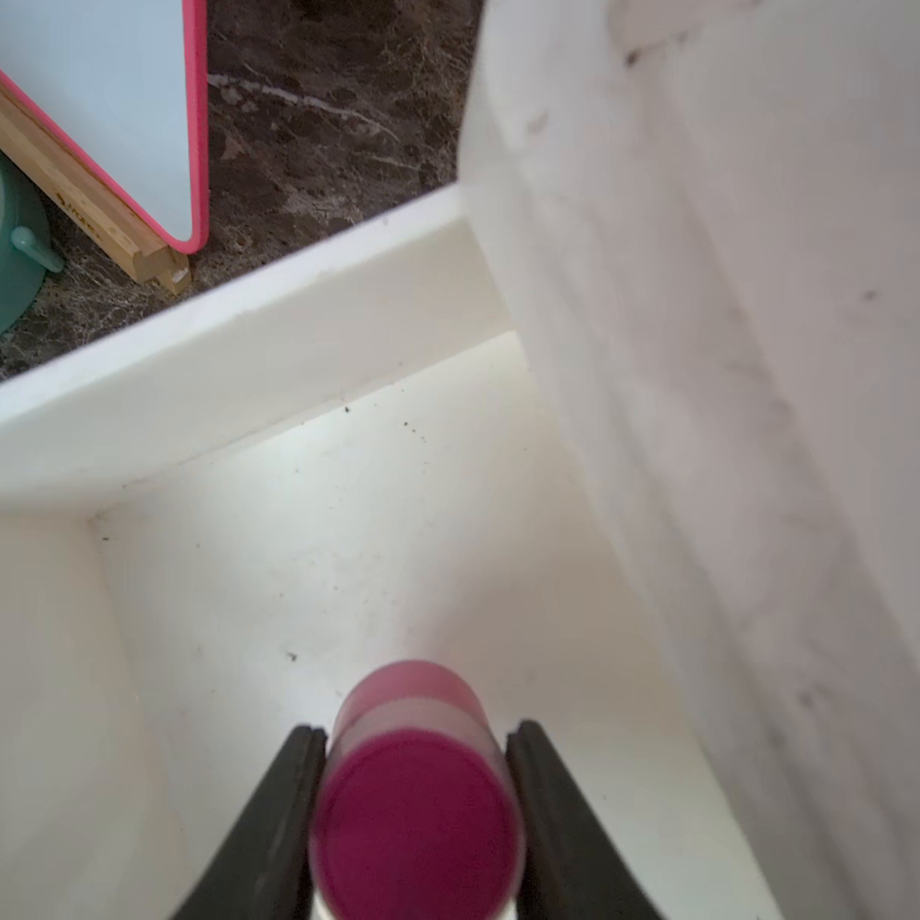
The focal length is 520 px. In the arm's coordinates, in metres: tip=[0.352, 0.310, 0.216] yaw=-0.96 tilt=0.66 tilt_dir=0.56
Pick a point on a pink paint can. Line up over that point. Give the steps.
Pink paint can: at (418, 821)
Going straight down, the gripper lands at: (410, 755)
Error right in the image ≈ -0.001 m
Error up in the image ≈ -0.001 m
Image right, in the arm's axes = (cos(yaw), sin(yaw)) = (cos(-0.96), sin(-0.96)) = (0.574, -0.819)
Image up, in the arm's axes = (-sin(yaw), cos(yaw)) = (0.819, 0.574)
Move = error right × image right + error up × image up = -0.001 × (0.574, -0.819) + (-0.001) × (0.819, 0.574) = (-0.001, 0.000) m
New position = tip + move = (0.352, 0.310) + (-0.001, 0.000) = (0.351, 0.310) m
Length of the move = √((-0.001)² + 0.000²) = 0.001 m
Lined up before moving (within 0.02 m)? 0.001 < 0.02, so yes
